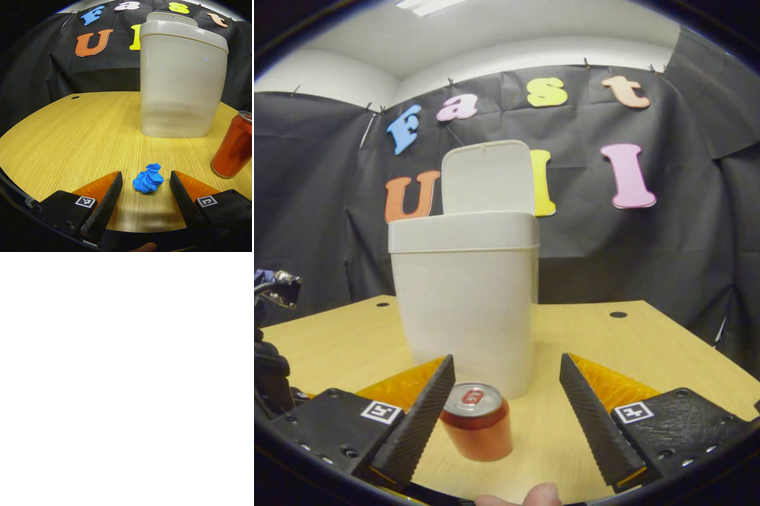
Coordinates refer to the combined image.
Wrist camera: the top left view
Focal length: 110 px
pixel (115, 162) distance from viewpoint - 182 mm
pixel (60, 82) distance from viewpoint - 722 mm
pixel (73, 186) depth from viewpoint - 135 mm
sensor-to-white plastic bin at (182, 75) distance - 161 mm
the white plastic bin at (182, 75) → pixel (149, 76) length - 60 mm
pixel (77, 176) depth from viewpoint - 153 mm
